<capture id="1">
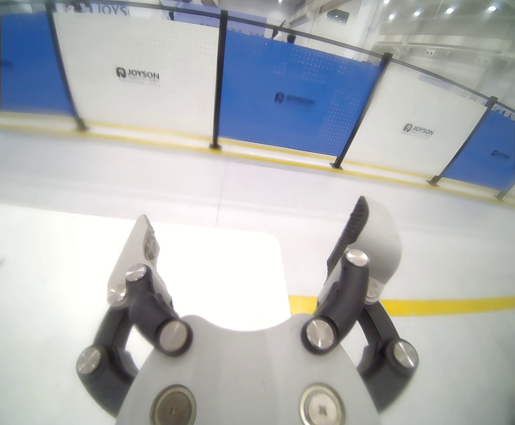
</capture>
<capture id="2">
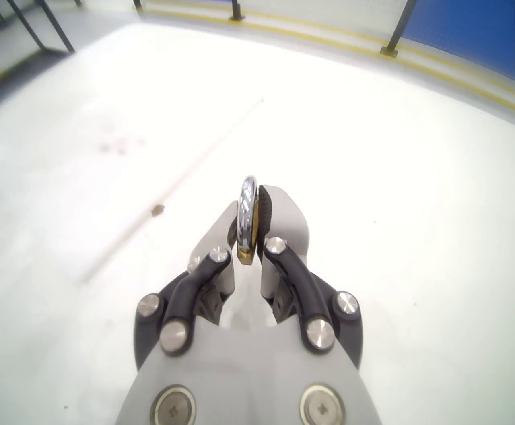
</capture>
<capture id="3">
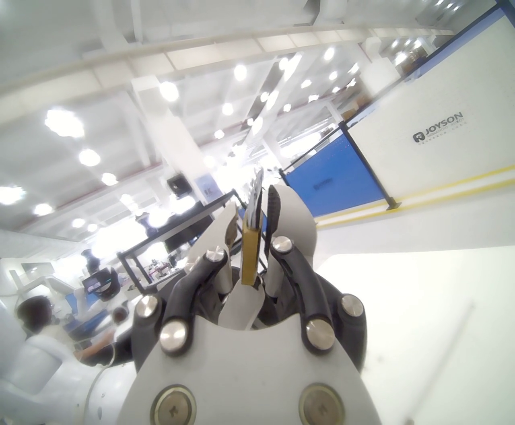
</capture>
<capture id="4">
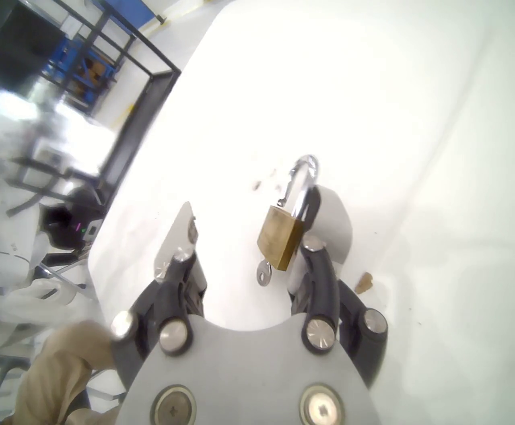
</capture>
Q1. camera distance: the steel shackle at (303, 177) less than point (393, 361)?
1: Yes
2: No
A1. 2

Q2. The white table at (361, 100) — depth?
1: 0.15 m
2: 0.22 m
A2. 1

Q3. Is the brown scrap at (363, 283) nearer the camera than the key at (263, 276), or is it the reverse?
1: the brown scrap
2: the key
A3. 1

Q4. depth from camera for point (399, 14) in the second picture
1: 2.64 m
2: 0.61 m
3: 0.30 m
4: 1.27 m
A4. 4

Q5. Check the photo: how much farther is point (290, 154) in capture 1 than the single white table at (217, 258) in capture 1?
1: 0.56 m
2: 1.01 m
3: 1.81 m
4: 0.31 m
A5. 3

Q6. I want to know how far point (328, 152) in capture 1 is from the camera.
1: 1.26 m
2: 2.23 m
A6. 2

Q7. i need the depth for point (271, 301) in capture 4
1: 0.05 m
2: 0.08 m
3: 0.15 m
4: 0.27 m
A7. 3

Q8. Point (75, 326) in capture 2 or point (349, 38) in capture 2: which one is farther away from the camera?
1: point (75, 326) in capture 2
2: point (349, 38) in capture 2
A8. 2

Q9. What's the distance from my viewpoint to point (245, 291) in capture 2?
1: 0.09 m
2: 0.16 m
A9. 2

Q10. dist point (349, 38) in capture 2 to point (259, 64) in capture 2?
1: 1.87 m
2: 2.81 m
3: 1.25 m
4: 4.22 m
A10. 1

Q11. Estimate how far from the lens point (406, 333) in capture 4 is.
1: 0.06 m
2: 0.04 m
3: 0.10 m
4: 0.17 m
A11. 3

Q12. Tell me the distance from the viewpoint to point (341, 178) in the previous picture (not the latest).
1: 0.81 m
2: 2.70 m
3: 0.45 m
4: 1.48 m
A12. 2

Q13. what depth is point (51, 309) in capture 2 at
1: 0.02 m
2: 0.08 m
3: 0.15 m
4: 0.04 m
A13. 3

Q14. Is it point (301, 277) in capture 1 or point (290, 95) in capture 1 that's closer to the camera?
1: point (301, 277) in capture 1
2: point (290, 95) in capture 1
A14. 1

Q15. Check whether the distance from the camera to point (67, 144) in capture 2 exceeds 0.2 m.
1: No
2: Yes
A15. 2

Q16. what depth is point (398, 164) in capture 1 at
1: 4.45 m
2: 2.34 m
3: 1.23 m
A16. 2

